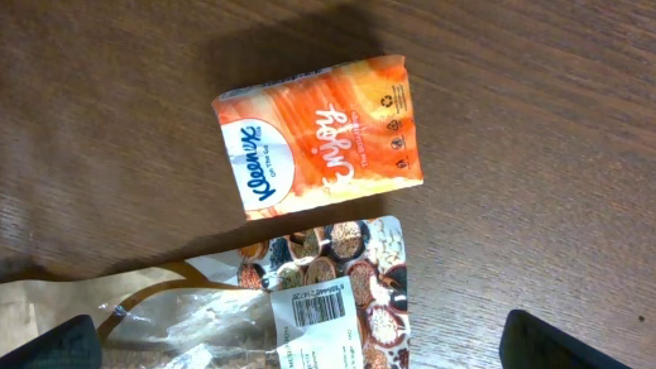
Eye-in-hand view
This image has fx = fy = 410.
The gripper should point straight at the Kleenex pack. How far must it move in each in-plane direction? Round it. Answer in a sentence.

It needs 1 centimeter right and 2 centimeters up.

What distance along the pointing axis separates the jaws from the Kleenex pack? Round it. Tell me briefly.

8 centimeters along the approach axis.

